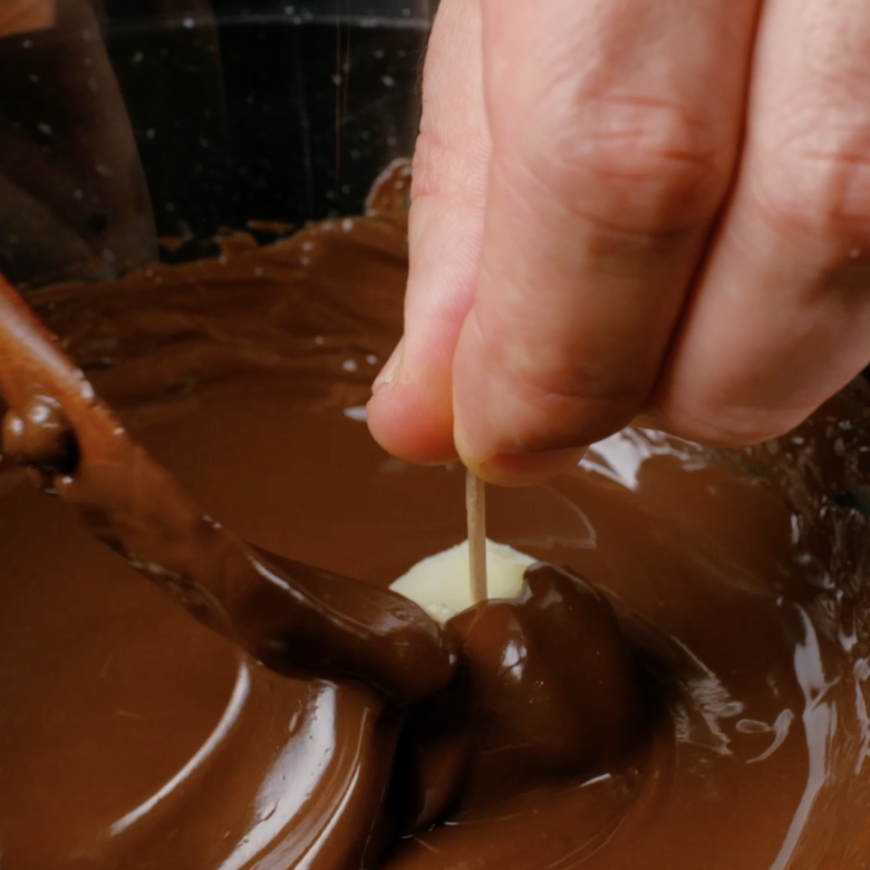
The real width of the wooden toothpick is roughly 0.2 cm.
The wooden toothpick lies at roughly 15.8 cm from the camera.
